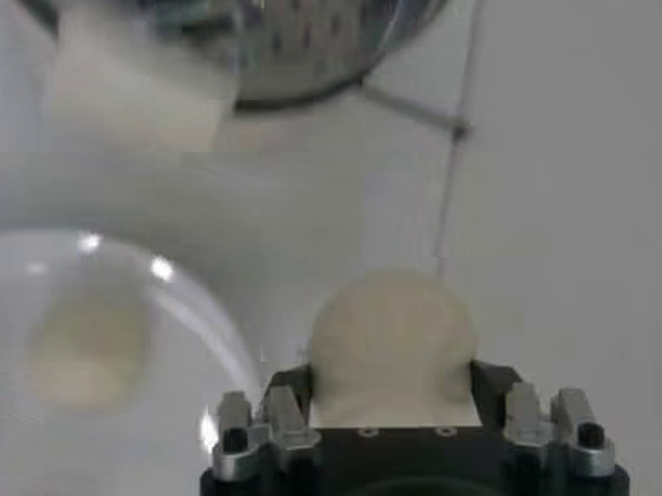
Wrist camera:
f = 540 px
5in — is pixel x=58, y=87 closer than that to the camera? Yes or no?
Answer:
no
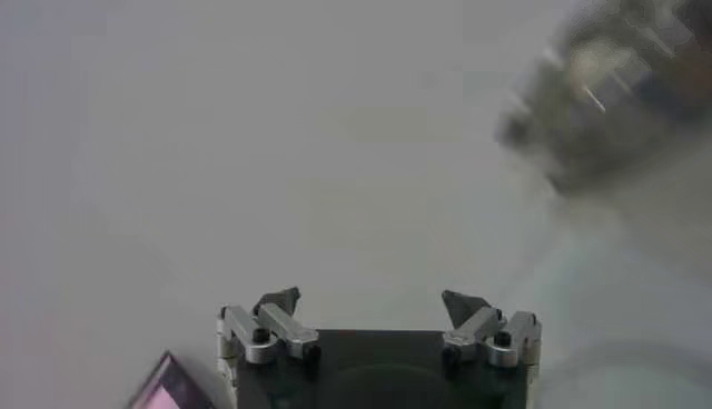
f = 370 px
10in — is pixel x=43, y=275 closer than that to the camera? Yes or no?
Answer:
no
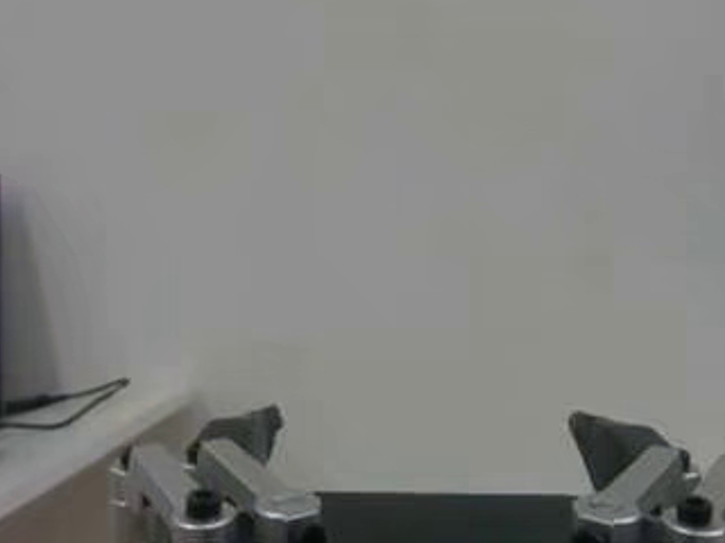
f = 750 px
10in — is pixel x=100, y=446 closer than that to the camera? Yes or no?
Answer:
no
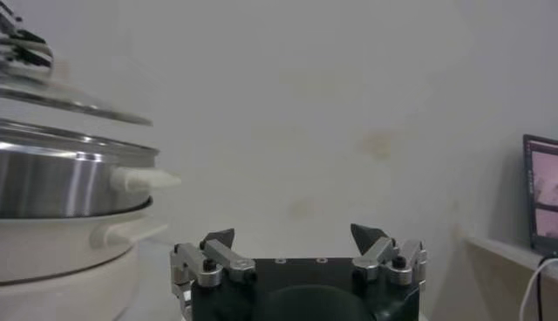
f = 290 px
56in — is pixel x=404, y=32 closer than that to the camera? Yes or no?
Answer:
yes
